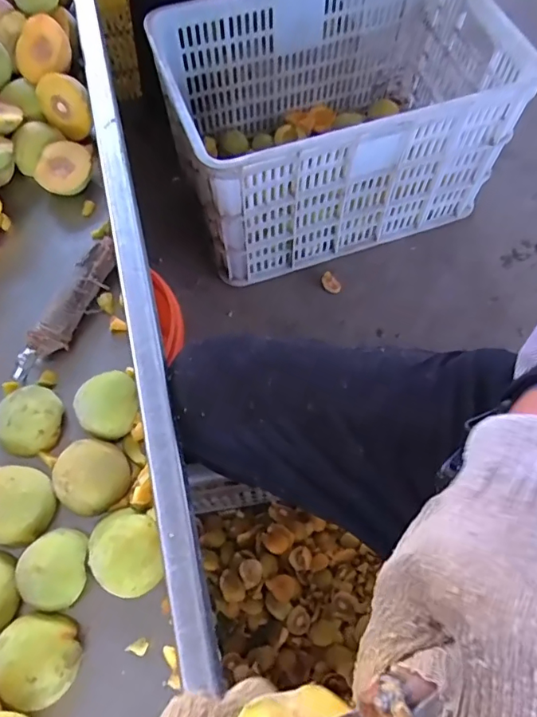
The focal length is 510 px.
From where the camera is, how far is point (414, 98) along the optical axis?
3.759 ft

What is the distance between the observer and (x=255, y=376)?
0.36 m

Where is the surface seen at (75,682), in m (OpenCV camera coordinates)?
(-0.130, 0.217, 0.341)

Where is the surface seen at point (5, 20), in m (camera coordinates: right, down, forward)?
(-0.281, -0.361, 0.542)

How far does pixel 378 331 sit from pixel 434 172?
288 mm

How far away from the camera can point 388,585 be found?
7.35 inches

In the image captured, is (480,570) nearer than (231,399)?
Yes

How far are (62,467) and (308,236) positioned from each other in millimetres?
647

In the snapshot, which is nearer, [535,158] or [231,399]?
[231,399]

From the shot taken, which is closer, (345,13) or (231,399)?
(231,399)

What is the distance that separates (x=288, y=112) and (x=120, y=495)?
37.64 inches

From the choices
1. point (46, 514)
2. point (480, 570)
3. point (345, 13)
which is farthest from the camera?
point (345, 13)

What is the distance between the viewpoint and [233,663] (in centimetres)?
68.3

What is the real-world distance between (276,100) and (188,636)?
1.04 m

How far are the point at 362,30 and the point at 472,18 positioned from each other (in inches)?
8.96

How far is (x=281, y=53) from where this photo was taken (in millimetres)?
968

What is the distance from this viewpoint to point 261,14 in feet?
2.89

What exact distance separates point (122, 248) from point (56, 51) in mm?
250

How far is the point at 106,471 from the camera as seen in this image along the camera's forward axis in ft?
1.24

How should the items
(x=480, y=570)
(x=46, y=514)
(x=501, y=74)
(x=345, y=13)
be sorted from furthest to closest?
(x=345, y=13), (x=501, y=74), (x=46, y=514), (x=480, y=570)

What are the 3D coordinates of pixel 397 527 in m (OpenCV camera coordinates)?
(0.095, 0.125, 0.377)

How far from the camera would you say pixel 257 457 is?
364 millimetres

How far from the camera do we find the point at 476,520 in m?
0.18
